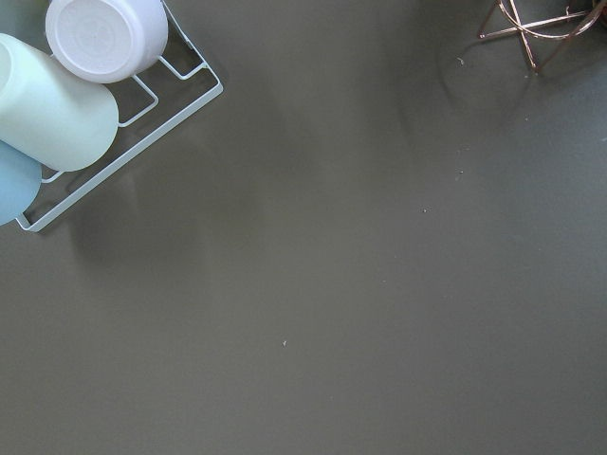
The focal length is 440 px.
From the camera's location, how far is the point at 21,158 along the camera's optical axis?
316mm

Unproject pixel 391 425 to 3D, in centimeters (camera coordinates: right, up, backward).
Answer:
(7.5, -16.8, -37.9)

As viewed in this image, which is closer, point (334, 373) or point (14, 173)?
point (14, 173)

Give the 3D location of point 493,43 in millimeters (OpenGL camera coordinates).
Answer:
(178, 176, -414)

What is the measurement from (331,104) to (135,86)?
0.191 metres

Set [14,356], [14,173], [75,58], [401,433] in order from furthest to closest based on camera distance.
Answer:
[14,356] > [401,433] > [14,173] > [75,58]

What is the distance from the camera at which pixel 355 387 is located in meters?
0.384

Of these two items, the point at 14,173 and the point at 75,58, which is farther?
the point at 14,173

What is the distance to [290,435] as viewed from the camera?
1.256ft

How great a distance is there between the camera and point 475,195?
0.398 m

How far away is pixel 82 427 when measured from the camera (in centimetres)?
39.4

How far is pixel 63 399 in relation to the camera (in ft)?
1.306

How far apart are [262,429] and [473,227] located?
0.259 m

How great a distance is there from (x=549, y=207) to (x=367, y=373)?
0.220 meters

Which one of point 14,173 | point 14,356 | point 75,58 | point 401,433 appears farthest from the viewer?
point 14,356

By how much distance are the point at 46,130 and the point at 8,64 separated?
44 mm

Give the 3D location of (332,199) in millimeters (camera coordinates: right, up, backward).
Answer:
(26, 28, -406)

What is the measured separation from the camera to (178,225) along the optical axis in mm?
411

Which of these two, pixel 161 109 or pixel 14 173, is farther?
pixel 161 109

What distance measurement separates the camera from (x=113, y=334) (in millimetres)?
403

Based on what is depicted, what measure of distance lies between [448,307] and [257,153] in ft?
0.730

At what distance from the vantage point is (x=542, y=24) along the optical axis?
1.354ft

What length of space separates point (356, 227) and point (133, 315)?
0.717ft
